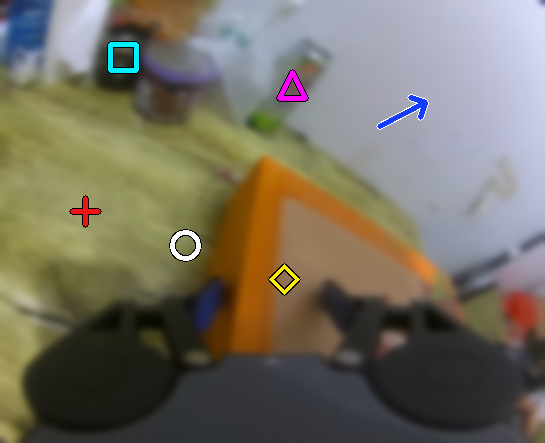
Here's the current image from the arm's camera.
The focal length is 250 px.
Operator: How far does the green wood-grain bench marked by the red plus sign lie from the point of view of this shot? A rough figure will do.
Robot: 186 mm
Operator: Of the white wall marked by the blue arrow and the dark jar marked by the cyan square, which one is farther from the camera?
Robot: the white wall
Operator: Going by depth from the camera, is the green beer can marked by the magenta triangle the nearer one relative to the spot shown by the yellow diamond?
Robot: no
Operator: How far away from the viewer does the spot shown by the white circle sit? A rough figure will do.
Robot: 233 mm
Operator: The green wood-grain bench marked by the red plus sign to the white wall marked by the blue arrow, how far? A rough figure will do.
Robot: 528 mm
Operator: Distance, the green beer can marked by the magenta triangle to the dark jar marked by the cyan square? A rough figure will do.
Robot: 235 mm
